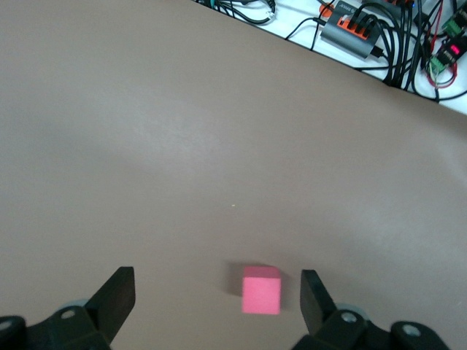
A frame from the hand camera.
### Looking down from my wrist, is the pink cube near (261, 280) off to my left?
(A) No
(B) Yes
(A) No

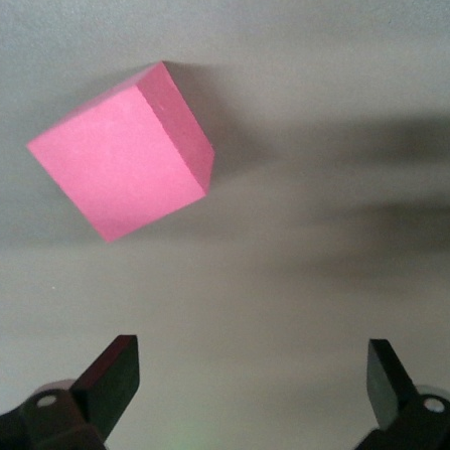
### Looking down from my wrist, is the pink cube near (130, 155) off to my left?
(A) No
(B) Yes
(B) Yes

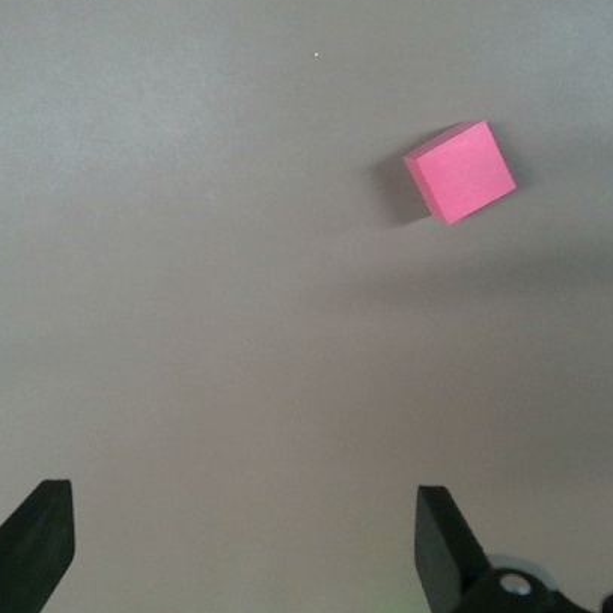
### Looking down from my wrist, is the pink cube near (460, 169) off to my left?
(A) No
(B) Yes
(A) No

